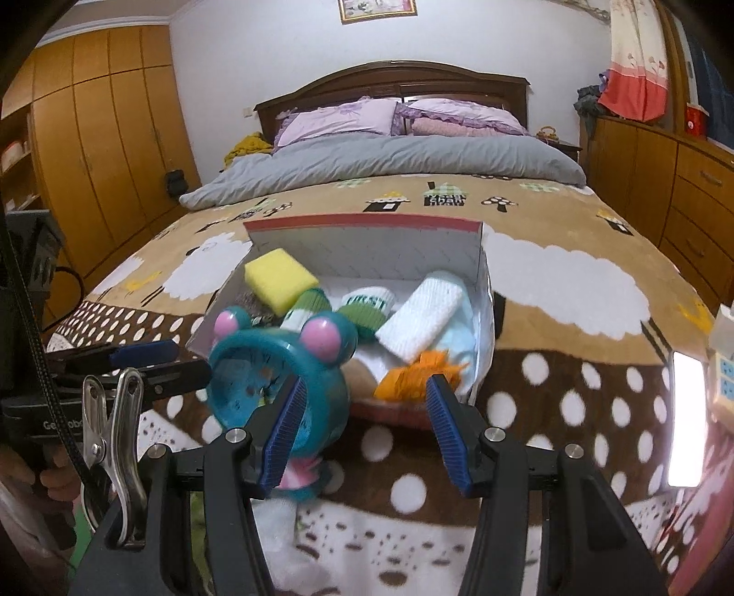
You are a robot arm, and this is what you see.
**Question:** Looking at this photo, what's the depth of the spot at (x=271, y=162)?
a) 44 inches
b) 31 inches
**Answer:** a

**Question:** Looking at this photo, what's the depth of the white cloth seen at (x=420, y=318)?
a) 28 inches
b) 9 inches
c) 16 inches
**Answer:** b

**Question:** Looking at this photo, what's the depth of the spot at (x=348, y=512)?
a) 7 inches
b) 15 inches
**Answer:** a

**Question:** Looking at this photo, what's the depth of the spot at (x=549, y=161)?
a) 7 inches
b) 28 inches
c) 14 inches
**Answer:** b

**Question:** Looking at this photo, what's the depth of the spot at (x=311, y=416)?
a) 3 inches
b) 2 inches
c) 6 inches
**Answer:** c

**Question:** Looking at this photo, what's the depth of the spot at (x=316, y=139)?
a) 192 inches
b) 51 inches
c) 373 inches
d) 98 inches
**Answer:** b

